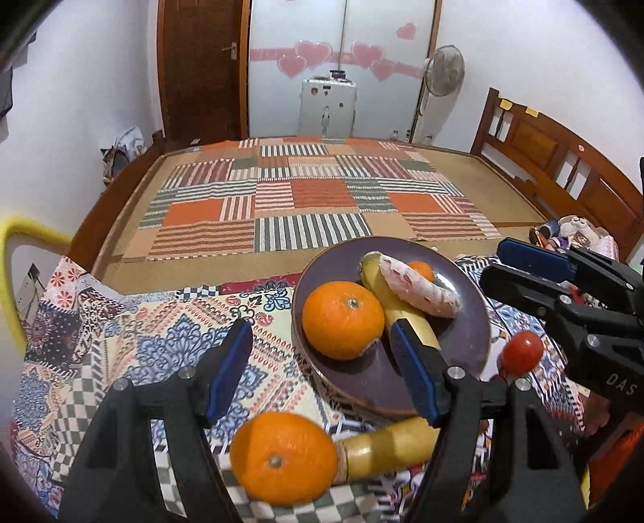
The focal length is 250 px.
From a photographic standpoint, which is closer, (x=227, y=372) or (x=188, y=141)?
(x=227, y=372)

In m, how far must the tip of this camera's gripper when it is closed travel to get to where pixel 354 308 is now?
0.048

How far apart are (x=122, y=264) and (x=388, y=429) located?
0.660 meters

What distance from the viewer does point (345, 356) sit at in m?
0.169

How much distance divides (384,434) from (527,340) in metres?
0.167

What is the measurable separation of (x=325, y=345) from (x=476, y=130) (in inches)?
72.36

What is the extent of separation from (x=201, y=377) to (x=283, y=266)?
45.6 cm

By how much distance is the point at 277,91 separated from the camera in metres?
1.556

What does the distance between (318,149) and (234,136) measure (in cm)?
165.5

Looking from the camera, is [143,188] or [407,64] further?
[407,64]

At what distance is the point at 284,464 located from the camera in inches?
3.87

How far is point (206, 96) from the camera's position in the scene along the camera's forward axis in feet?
6.023

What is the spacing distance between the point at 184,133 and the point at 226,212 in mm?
2173

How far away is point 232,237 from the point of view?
573 mm

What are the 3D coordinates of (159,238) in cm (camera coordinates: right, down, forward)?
(-43.4, -5.5, 55.2)

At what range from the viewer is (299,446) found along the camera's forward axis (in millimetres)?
107

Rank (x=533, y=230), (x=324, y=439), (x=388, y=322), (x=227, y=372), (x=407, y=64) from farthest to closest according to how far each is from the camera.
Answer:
(x=407, y=64)
(x=533, y=230)
(x=388, y=322)
(x=324, y=439)
(x=227, y=372)

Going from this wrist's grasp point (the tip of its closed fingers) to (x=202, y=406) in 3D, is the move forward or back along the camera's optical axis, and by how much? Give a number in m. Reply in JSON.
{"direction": "back", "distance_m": 0.071}

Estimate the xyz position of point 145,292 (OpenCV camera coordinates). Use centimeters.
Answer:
(-38.6, 7.2, 43.4)

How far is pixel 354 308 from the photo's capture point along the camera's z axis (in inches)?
6.80

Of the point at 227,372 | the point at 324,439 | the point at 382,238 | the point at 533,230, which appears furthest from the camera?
the point at 533,230

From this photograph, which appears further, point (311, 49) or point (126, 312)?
point (311, 49)

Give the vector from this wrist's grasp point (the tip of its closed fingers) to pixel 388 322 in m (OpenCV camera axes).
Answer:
(0.055, 0.017, 0.064)

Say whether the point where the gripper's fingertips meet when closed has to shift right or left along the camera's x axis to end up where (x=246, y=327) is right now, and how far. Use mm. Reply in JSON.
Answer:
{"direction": "left", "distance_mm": 34}

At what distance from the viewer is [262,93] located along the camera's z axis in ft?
5.060

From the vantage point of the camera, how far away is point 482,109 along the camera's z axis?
1193mm

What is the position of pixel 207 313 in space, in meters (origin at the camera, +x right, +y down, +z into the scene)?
(-0.115, 0.054, 0.224)
